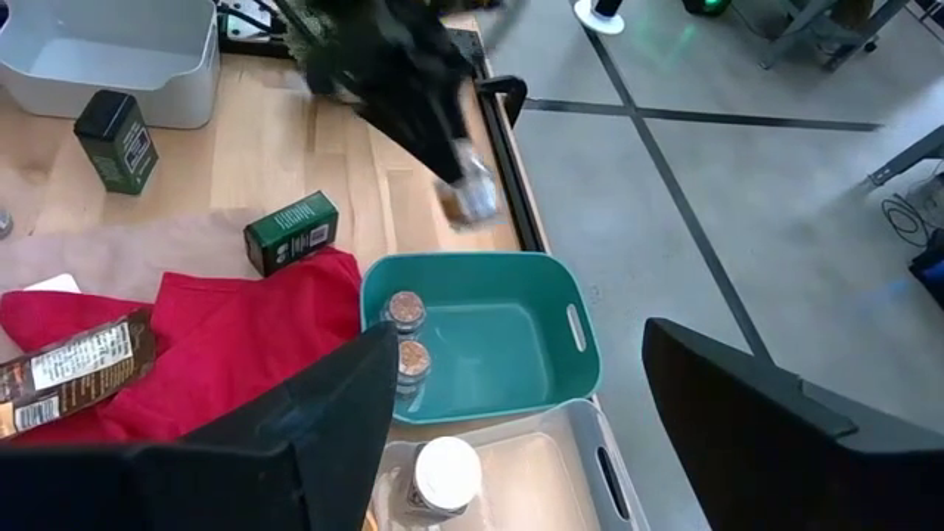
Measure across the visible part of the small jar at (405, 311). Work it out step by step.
Physical size ≈ 3.6 cm
Opposite edges: (390, 298), (421, 324)
Size in pixels = sqrt((421 - 390)^2 + (324 - 298)^2) = 40 px
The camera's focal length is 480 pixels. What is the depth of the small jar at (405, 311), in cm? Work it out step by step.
Depth = focal length * physical size / size in pixels = 480 * 3.6 / 40 = 43.2 cm
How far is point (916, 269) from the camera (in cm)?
256.4
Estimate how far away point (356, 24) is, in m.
0.24
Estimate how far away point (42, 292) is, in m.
0.39
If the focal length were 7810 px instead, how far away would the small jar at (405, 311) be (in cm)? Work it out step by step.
Depth = focal length * physical size / size in pixels = 7810 * 3.6 / 40 = 702.9 cm
